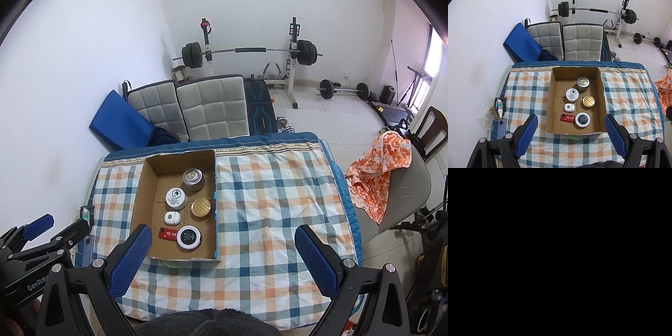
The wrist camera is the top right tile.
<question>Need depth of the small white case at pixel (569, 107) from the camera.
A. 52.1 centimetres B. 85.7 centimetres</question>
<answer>A.</answer>
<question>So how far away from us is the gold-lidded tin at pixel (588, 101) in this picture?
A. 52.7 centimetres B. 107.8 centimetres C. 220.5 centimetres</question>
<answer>A.</answer>
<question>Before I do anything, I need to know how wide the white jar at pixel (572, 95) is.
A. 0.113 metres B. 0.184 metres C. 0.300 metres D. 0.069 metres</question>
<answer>D.</answer>
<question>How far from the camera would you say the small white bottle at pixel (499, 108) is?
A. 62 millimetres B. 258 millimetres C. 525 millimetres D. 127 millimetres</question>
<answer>C.</answer>
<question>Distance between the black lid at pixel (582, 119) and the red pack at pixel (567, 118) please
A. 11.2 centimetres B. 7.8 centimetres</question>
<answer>B.</answer>
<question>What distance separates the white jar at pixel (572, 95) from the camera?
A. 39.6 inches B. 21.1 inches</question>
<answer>B.</answer>
